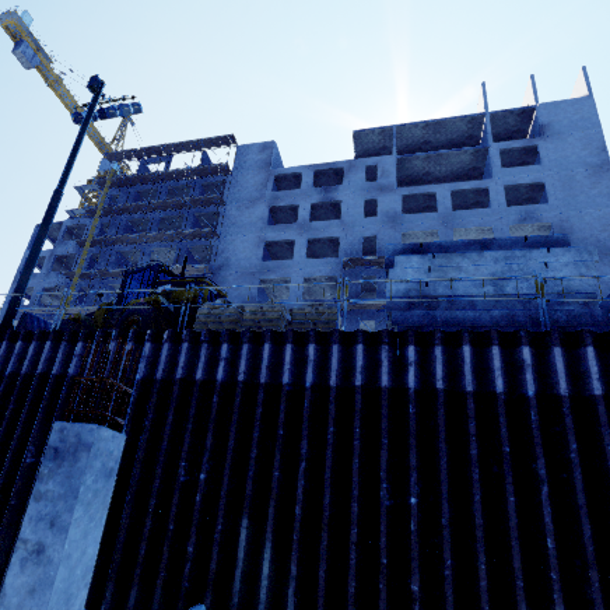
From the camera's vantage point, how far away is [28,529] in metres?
4.38

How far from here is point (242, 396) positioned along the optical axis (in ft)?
30.9

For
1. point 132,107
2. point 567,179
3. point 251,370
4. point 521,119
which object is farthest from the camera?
point 521,119

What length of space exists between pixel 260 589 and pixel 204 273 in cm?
3547

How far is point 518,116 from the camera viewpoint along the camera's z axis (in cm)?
4356

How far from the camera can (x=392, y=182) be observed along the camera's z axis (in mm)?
41700

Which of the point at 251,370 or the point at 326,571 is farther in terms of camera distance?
the point at 251,370

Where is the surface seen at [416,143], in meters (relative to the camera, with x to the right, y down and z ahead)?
(10.72, -16.03, 46.71)

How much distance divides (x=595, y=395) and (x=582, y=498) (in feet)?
5.77

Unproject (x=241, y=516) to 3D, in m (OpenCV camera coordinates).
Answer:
(-1.24, 4.03, 8.30)

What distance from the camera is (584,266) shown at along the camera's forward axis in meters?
10.1

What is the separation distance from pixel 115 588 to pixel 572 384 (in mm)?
9251

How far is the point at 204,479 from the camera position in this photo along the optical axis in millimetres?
8712

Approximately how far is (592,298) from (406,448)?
4962 mm

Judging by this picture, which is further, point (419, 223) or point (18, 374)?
point (419, 223)

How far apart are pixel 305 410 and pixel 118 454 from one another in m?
4.47

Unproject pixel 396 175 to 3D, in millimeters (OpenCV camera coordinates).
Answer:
(8557, -12492, 45147)

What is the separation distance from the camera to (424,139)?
4620cm

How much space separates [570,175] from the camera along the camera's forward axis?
38.5 m

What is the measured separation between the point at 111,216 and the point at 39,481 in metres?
45.1

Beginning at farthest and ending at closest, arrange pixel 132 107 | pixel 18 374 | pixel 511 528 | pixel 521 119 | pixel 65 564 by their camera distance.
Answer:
pixel 521 119 > pixel 132 107 > pixel 18 374 > pixel 511 528 > pixel 65 564

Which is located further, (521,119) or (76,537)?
(521,119)

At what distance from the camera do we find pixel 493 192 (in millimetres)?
39187
